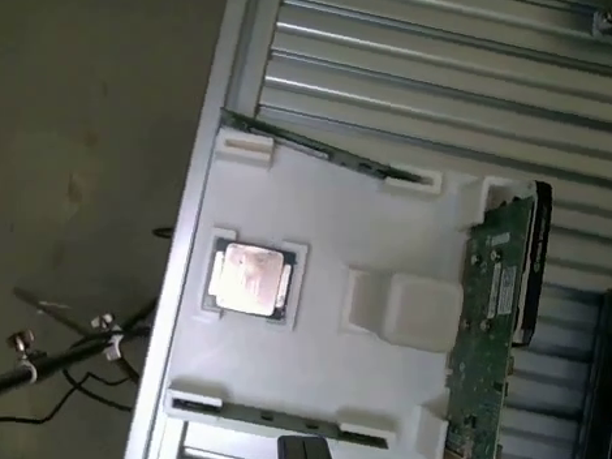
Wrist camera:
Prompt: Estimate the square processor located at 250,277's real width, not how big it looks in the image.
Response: About 5.3 cm.

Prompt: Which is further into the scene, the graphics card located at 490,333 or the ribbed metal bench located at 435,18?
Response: The ribbed metal bench.

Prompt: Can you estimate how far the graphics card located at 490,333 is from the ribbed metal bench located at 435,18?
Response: About 22.6 cm.

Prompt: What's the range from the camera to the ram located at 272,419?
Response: About 32.5 cm.

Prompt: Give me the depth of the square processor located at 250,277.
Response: About 32.8 cm.

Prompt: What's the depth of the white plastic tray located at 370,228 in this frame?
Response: About 34.3 cm.

